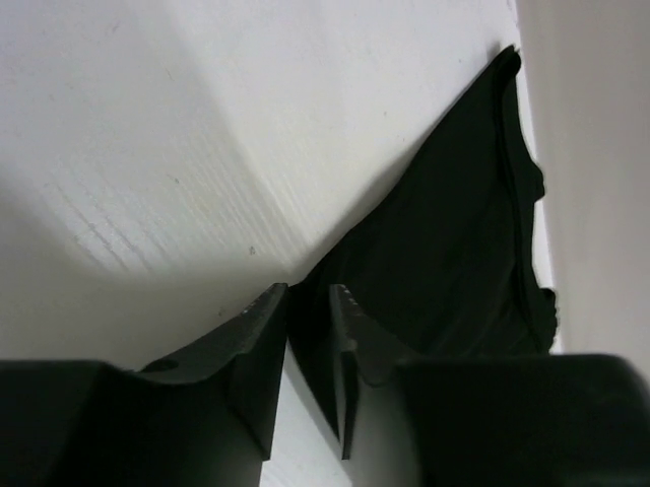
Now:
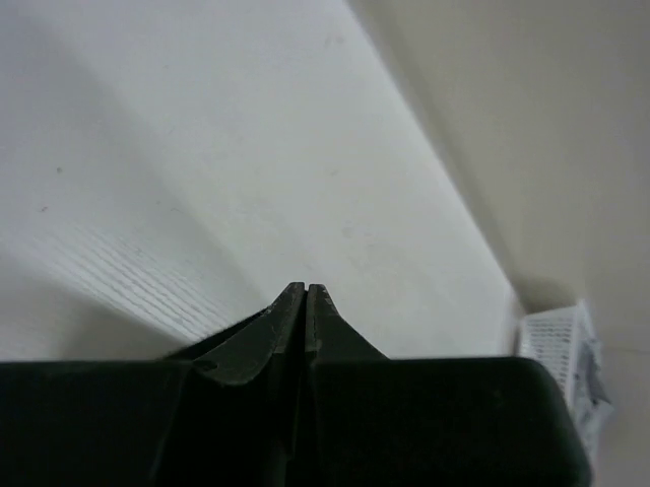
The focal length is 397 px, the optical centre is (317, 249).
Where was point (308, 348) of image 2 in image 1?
on the gripper
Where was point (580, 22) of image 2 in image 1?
out of view
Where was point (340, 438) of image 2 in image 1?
on the gripper
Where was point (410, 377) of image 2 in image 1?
on the gripper
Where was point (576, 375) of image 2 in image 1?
out of view
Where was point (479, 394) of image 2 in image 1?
on the gripper
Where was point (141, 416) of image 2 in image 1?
on the gripper
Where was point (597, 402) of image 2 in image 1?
out of view
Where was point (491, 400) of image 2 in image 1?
on the gripper
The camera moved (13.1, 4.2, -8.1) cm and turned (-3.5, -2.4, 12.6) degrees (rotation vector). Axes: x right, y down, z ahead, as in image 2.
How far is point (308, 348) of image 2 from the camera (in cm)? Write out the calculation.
Match in image 1: it moves with the camera, so can't triangulate
Depth by eye ≈ 8.4 cm
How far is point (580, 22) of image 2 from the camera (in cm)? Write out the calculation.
Match in image 1: out of view, so can't triangulate
Depth by eye ≈ 38.6 cm
